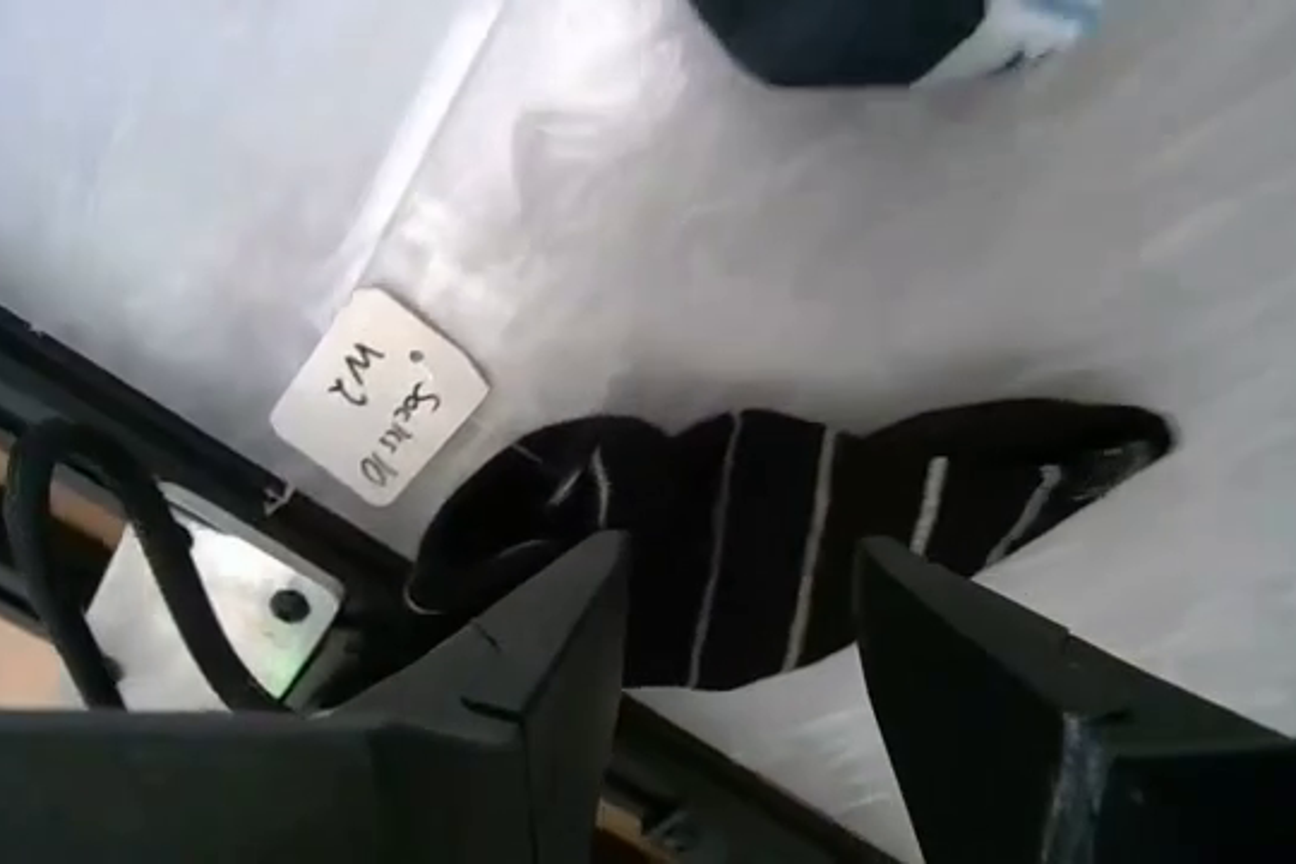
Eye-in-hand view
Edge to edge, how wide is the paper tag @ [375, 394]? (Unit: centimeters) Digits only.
3.5
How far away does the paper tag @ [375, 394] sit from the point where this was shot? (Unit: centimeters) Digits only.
17.5
